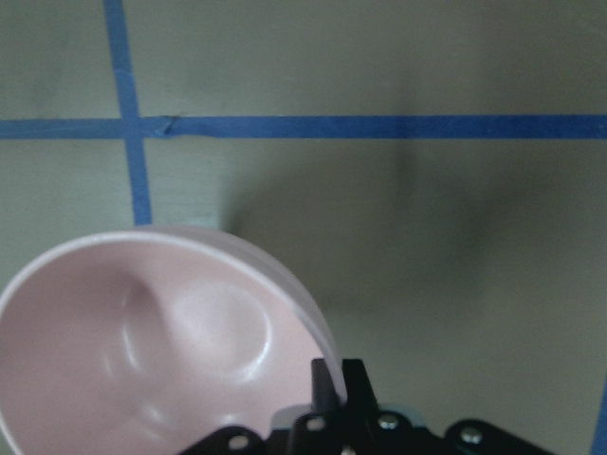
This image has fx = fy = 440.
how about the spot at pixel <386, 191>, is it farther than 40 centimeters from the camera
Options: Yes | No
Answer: No
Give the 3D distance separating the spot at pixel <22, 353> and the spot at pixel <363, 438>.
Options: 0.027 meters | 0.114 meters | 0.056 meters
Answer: 0.114 meters
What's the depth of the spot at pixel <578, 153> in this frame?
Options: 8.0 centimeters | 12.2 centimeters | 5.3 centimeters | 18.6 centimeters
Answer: 18.6 centimeters
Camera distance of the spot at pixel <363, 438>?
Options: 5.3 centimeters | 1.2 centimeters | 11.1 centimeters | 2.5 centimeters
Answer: 11.1 centimeters
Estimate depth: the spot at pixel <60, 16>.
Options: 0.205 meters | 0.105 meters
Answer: 0.205 meters
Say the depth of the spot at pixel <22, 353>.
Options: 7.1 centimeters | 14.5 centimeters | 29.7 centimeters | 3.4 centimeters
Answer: 14.5 centimeters
